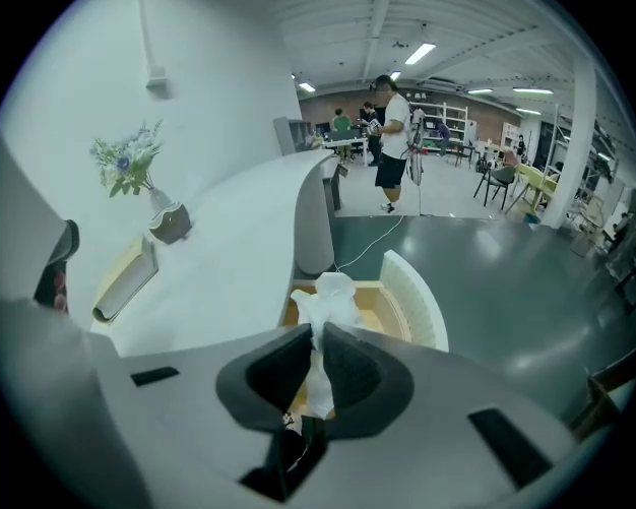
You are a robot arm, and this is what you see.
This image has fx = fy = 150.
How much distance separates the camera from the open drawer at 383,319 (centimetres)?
The camera is 28.6 cm from the open drawer at 383,319.
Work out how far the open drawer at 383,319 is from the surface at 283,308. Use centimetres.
Roughly 23.9 cm.
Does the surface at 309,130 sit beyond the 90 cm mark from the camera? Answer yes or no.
yes
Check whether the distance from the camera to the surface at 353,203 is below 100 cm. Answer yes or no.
no
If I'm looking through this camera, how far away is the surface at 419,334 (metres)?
It's 0.169 m away.
